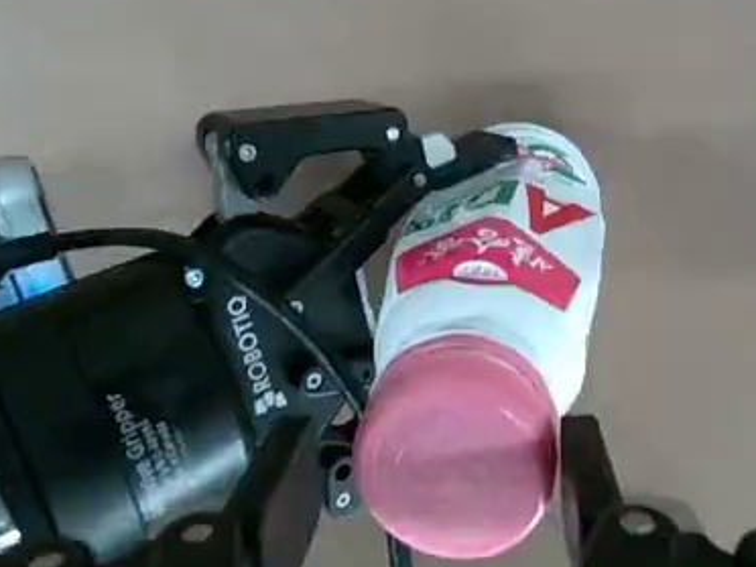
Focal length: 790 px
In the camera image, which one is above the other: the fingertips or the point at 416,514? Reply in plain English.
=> In the camera image, the fingertips are above the point at 416,514.
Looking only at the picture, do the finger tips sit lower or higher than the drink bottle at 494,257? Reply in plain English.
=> The finger tips are lower in the picture.
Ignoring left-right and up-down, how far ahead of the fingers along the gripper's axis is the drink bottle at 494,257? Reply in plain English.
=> About 0.041 meters.
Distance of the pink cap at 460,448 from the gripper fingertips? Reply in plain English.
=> 0.008 meters in a straight line.
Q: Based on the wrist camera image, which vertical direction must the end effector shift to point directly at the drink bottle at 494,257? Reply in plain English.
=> Direction: up.
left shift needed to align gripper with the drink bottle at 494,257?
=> no
